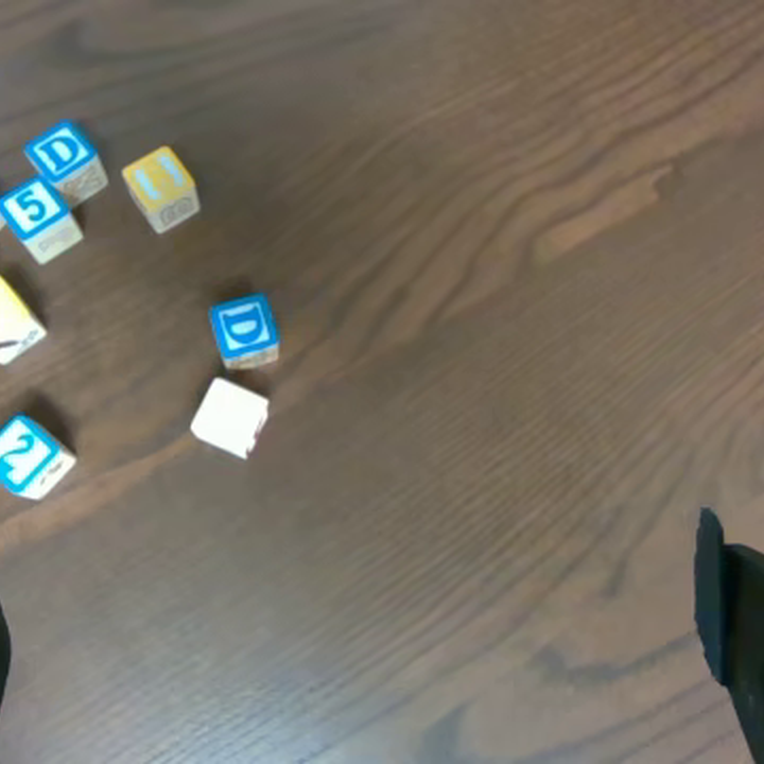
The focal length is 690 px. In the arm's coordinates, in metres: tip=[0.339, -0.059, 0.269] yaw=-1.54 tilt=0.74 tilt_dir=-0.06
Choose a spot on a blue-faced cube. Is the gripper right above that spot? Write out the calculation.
Blue-faced cube: pixel (26, 459)
Where the gripper would land: (296, 607)
Gap right in the image ~ -0.138 m
Gap up in the image ~ 0.070 m
Image right, in the arm's axes = (cos(yaw), sin(yaw)) = (cos(-1.54), sin(-1.54)) = (0.031, -1.000)
Image up, in the arm's axes = (-sin(yaw), cos(yaw)) = (1.000, 0.031)
Move = gap right * image right + gap up * image up = -0.138 * (0.031, -1.000) + 0.070 * (1.000, 0.031) = (0.066, 0.140) m
New position = tip + move = (0.339, -0.059) + (0.066, 0.140) = (0.405, 0.081) m
Distance to move = sqrt(0.066**2 + 0.140**2) = 0.155 m
Lined up (within 0.02 m)? 0.155 >= 0.02, so no
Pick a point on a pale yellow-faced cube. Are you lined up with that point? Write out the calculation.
Pale yellow-faced cube: pixel (162, 189)
Where the gripper would land: (296, 607)
Gap right in the image ~ -0.082 m
Gap up in the image ~ 0.225 m
Image right, in the arm's axes = (cos(yaw), sin(yaw)) = (cos(-1.54), sin(-1.54)) = (0.031, -1.000)
Image up, in the arm's axes = (-sin(yaw), cos(yaw)) = (1.000, 0.031)
Move = gap right * image right + gap up * image up = -0.082 * (0.031, -1.000) + 0.225 * (1.000, 0.031) = (0.222, 0.089) m
New position = tip + move = (0.339, -0.059) + (0.222, 0.089) = (0.561, 0.030) m
Distance to move = sqrt(0.222**2 + 0.089**2) = 0.239 m
Lined up (within 0.02 m)? 0.239 >= 0.02, so no
